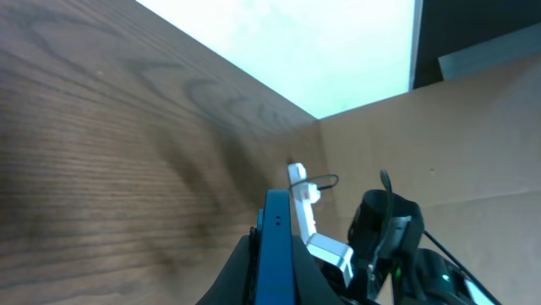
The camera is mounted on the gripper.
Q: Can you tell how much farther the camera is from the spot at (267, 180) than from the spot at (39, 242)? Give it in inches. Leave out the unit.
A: 15.3
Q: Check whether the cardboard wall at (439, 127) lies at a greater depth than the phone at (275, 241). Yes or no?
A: yes
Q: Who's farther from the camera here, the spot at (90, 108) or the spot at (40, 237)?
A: spot at (90, 108)
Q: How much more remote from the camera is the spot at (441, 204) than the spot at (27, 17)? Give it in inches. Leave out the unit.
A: 26.8
